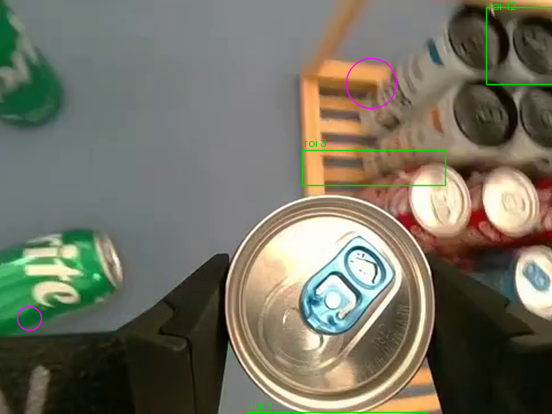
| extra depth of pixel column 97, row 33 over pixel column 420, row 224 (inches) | 3.8 |
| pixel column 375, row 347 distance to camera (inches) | 3.2 |
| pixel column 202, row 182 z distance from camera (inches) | 14.7 |
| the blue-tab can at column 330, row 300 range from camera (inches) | 3.3 |
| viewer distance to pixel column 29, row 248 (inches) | 10.8 |
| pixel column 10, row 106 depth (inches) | 11.8 |
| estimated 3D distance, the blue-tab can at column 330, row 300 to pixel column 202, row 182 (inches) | 12.0 |
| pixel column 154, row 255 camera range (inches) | 13.8 |
